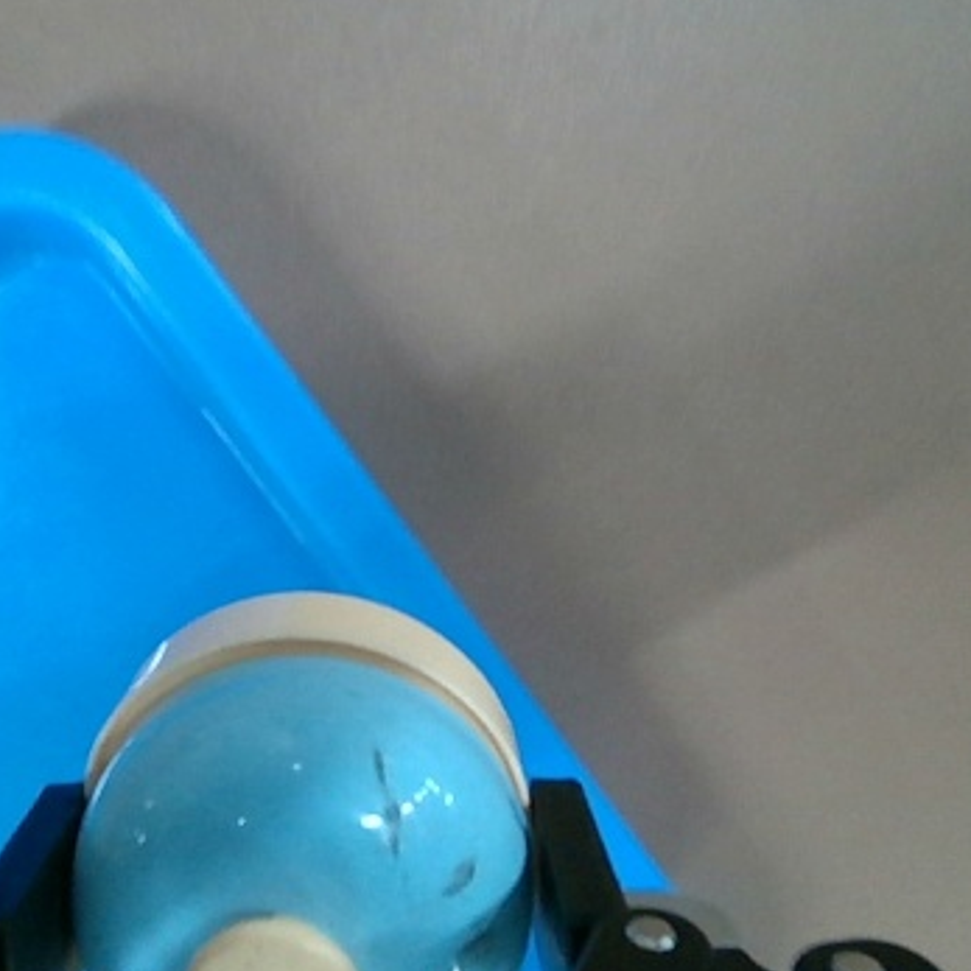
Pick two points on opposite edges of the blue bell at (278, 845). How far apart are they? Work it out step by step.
Actual span ≈ 5.5 cm
Edges: (76, 845), (527, 845)
Span in the image = 527 − 76 = 451 px
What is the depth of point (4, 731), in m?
0.241
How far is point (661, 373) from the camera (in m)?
0.229
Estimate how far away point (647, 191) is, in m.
0.221
